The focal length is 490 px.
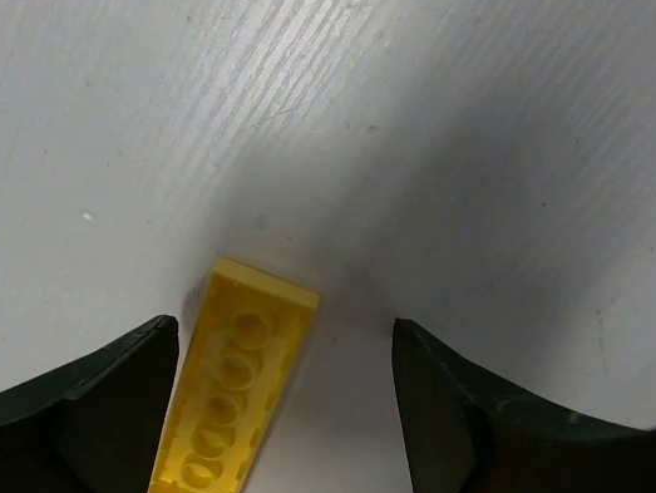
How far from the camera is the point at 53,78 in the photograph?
0.14 m

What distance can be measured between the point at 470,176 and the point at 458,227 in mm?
15

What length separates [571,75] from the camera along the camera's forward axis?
12.5 cm

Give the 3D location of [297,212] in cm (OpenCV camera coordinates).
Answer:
(-0.9, -1.0, 14.3)

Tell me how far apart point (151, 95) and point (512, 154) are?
9.9 cm

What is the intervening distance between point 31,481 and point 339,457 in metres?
0.12

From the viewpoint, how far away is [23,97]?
0.14m

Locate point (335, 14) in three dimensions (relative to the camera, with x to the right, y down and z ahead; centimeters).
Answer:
(0.2, -5.8, 12.5)

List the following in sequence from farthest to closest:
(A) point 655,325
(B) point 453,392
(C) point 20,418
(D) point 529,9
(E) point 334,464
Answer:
(E) point 334,464, (A) point 655,325, (D) point 529,9, (B) point 453,392, (C) point 20,418

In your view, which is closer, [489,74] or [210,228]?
[489,74]

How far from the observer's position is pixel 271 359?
0.15m

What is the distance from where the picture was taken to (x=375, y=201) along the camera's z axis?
0.458ft

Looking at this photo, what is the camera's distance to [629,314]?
144 millimetres

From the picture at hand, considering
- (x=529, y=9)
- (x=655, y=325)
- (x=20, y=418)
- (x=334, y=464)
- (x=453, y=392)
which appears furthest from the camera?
(x=334, y=464)

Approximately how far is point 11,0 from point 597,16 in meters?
0.15

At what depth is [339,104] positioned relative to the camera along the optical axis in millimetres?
132

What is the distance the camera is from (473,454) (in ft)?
0.25

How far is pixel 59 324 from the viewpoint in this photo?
164 millimetres

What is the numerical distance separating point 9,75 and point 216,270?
8.1cm

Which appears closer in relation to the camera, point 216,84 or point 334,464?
point 216,84

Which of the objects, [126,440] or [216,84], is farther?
[216,84]

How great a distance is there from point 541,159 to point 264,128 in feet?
0.24

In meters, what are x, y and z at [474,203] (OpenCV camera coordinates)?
(0.040, -0.011, 0.137)
